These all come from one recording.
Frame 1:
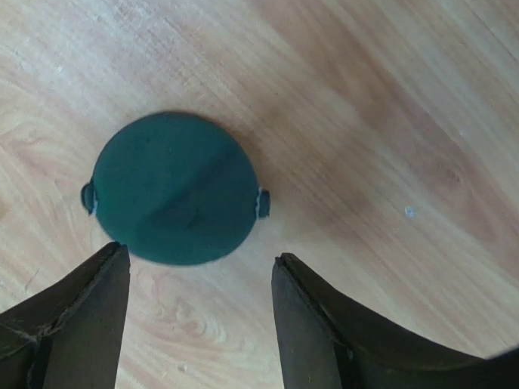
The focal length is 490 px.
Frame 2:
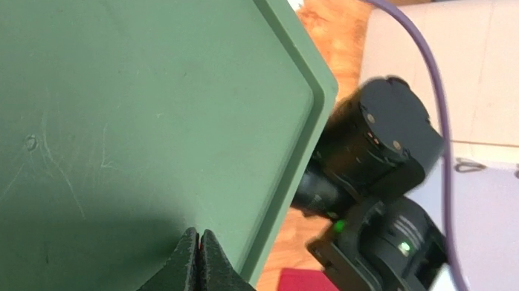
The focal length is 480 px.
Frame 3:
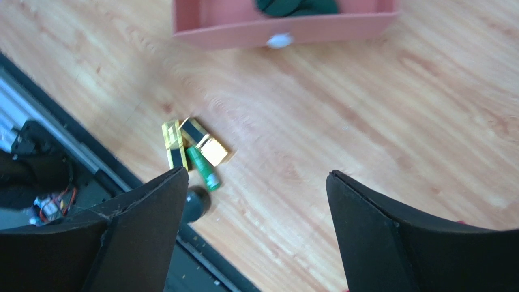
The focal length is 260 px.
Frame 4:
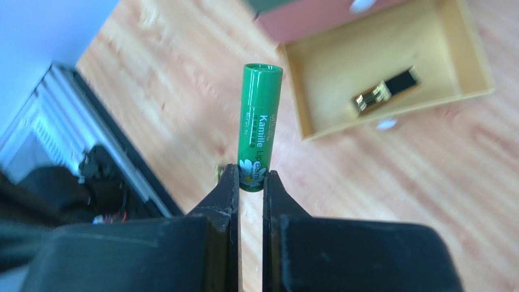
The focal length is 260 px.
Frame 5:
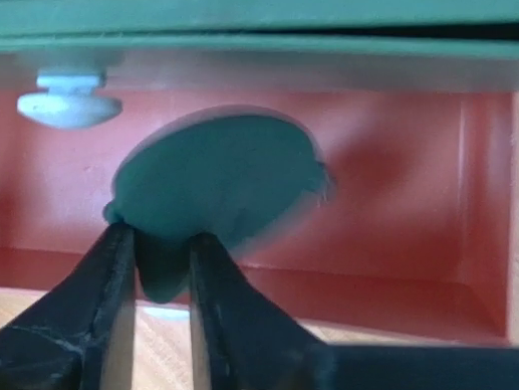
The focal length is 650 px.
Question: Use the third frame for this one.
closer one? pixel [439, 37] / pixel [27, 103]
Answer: Pixel [439, 37], I think.

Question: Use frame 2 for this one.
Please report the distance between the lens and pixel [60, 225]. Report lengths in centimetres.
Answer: 11.8 centimeters.

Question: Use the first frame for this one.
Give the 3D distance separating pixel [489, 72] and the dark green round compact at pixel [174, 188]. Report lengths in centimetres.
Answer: That's roughly 9.2 centimeters.

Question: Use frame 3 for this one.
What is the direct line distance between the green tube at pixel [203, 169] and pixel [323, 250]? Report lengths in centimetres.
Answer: It's about 19.8 centimeters.

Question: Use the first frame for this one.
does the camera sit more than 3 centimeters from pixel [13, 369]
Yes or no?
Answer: yes

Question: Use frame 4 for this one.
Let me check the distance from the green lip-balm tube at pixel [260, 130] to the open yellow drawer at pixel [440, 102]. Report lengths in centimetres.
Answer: ~25.3 centimeters

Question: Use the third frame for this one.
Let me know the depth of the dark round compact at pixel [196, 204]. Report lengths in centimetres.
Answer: 35.0 centimeters, roughly.

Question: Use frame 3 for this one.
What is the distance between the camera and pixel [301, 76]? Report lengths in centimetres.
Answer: 34.0 centimeters.

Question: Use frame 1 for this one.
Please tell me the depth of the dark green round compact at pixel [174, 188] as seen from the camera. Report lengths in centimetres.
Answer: The depth is 14.7 centimeters.

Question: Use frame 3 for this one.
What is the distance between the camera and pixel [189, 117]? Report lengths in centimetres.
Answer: 35.8 centimeters or so.

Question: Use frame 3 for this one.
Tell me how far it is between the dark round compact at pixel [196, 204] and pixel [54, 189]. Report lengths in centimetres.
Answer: roughly 22.3 centimeters

